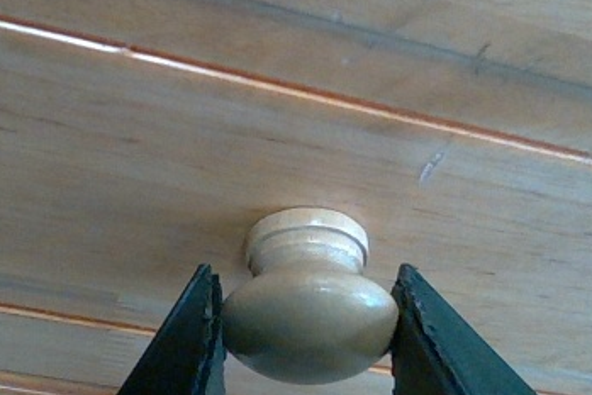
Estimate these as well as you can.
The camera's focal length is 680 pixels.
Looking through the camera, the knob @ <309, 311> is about 9 cm away.
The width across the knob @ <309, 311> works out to 2 cm.
